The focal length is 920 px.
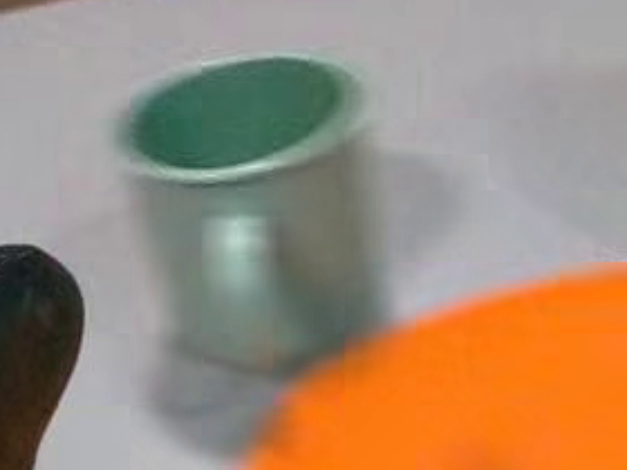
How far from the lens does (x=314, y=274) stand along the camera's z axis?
276mm

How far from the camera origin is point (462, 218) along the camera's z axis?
363 mm

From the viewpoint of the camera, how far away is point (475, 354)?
285 mm

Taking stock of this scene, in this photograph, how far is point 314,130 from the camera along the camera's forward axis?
1.025ft

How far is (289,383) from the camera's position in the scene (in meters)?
0.30

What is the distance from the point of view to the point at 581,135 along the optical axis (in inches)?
15.75

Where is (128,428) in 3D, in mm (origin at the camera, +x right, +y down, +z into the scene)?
(-59, 62, 294)

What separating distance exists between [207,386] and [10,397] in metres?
0.23

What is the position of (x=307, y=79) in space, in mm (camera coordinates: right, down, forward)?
(-1, -52, 311)

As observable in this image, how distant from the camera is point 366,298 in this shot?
0.998 ft

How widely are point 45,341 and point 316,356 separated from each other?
21.4 centimetres

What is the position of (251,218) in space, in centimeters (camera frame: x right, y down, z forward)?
(-1.7, -0.4, 25.7)

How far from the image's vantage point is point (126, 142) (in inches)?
11.28

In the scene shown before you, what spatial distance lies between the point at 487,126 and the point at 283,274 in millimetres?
181

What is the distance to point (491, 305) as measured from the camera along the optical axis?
29.7 cm
